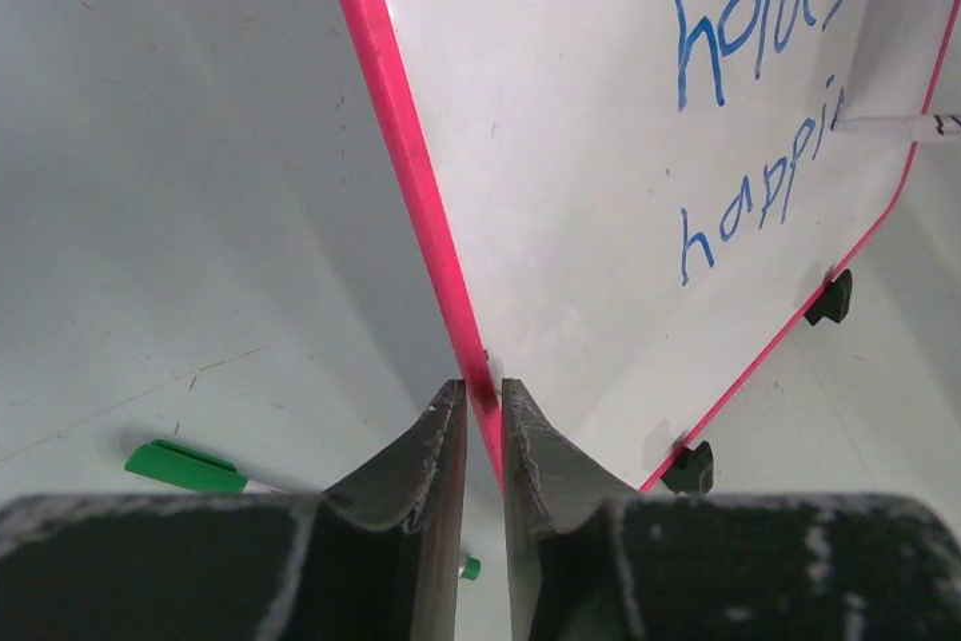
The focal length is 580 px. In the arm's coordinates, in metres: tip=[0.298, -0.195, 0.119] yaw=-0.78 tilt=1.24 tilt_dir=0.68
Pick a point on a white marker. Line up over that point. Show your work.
White marker: at (918, 127)
Spot straight below the gripper: (400, 454)
Error right in the image ≈ 0.192 m
Error up in the image ≈ 0.126 m
Image right, in the arm's axes = (cos(yaw), sin(yaw)) = (cos(-0.78), sin(-0.78)) = (0.711, -0.703)
Image up, in the arm's axes = (-sin(yaw), cos(yaw)) = (0.703, 0.711)
Move = error right * image right + error up * image up = 0.192 * (0.711, -0.703) + 0.126 * (0.703, 0.711) = (0.225, -0.045) m
Goal = tip + move = (0.298, -0.195) + (0.225, -0.045) = (0.523, -0.240) m
Distance to move = sqrt(0.225^2 + (-0.045)^2) = 0.229 m
Lined up before the move (within 0.02 m)? 0.229 >= 0.02, so no
